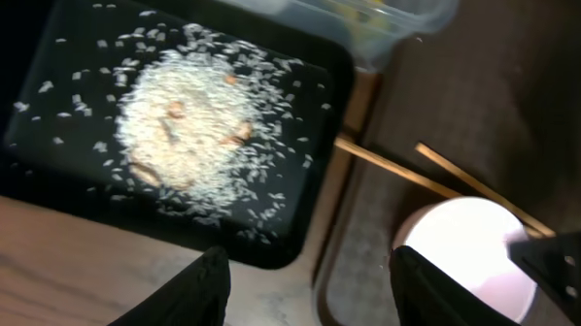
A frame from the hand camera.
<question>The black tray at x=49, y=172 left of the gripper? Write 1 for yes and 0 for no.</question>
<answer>1</answer>
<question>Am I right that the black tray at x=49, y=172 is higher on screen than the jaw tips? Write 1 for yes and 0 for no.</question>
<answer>1</answer>
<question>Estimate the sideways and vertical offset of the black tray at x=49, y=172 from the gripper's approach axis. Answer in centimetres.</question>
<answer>21.5 centimetres left and 5.7 centimetres down</answer>
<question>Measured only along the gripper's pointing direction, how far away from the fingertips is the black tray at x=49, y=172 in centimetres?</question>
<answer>15.5 centimetres</answer>
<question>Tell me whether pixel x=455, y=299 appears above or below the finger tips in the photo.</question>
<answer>below</answer>
